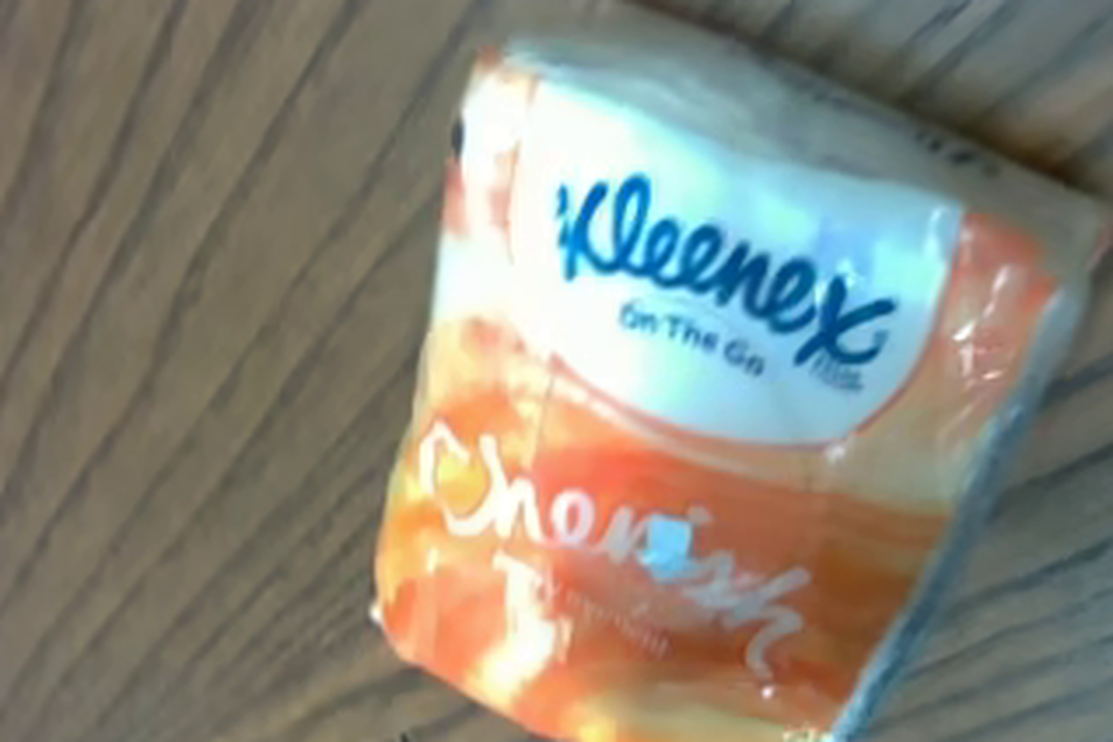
> Ignore everything else; how wide is the orange tissue pack at pixel (x=719, y=439)? Answer in a sentence.
The true width of the orange tissue pack at pixel (x=719, y=439) is 5.2 cm.
> What distance separates the orange tissue pack at pixel (x=719, y=439) from the camera? Answer in a sentence.
The camera sees the orange tissue pack at pixel (x=719, y=439) at a depth of 9.8 cm.
